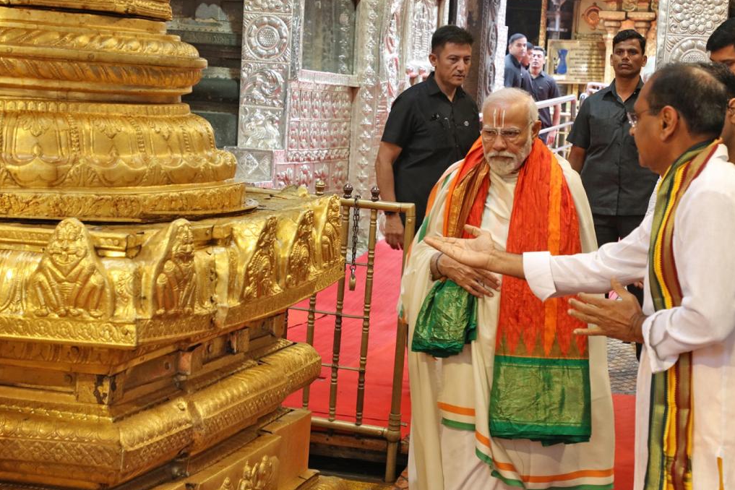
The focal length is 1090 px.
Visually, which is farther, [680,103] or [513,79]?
[513,79]

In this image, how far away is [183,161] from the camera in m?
2.33

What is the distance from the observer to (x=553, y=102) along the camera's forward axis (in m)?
10.6

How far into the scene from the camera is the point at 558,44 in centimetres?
2326

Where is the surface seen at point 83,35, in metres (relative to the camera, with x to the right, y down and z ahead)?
(-0.58, -0.42, 2.22)

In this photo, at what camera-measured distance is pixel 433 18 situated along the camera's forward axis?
11025 millimetres

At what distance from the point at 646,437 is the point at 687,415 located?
0.45ft

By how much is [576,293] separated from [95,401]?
4.51 ft

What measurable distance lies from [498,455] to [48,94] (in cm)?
177

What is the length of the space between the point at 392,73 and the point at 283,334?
699 cm

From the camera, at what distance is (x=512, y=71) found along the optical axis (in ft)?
40.6

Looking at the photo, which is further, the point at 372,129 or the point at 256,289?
the point at 372,129

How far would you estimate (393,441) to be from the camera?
4.05m

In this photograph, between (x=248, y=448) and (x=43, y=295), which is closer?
(x=43, y=295)

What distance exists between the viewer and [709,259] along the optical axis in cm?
224

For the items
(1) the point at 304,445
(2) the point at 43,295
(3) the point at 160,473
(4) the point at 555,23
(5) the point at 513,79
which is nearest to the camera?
(2) the point at 43,295

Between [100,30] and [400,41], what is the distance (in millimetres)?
7772

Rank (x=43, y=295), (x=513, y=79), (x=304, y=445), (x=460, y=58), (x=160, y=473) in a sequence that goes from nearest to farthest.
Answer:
(x=43, y=295), (x=160, y=473), (x=304, y=445), (x=460, y=58), (x=513, y=79)

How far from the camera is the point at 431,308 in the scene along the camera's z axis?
11.0 ft

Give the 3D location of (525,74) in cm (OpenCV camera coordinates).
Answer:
(178, -193, 1230)

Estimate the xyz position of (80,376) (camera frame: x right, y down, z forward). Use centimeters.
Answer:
(-54, 25, 206)

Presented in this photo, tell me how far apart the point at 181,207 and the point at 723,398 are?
47.5 inches

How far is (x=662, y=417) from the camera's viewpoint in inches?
92.8
